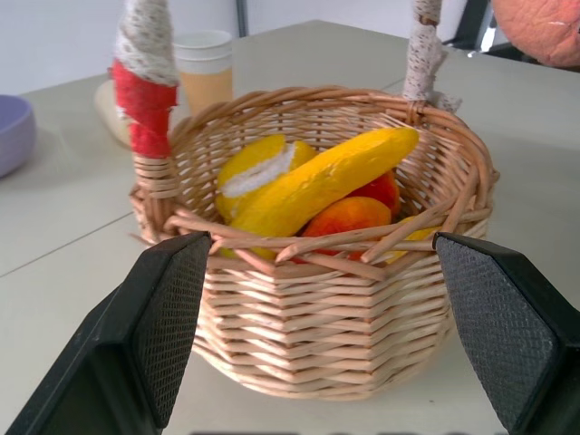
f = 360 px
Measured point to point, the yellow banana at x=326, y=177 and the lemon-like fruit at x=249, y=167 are 65 millimetres apart.
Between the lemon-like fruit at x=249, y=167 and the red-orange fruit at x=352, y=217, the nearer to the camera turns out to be the red-orange fruit.
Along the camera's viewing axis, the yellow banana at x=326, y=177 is 226 millimetres out.
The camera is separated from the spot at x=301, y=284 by 140 millimetres.
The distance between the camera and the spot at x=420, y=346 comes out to 178 millimetres.
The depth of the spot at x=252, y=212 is 218 millimetres.
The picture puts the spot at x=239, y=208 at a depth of 248 millimetres.
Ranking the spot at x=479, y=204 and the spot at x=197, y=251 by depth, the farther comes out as the spot at x=479, y=204.
